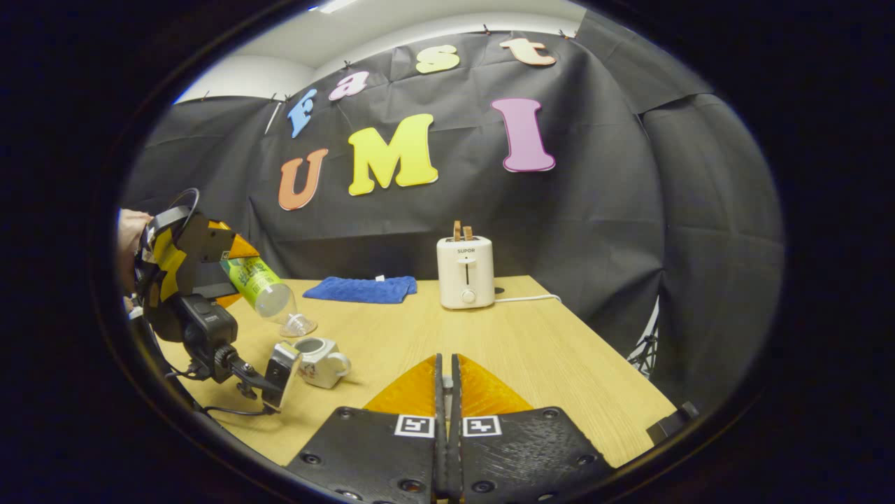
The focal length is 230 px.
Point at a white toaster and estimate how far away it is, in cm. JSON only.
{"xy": [465, 271], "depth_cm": 49.7}
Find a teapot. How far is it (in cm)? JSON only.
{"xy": [320, 360], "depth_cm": 21.4}
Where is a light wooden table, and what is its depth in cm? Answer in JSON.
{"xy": [531, 350], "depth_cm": 31.3}
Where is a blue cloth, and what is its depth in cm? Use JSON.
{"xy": [360, 288], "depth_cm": 67.5}
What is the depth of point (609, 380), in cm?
19.8
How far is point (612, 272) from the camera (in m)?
0.608
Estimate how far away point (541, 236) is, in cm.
69.1
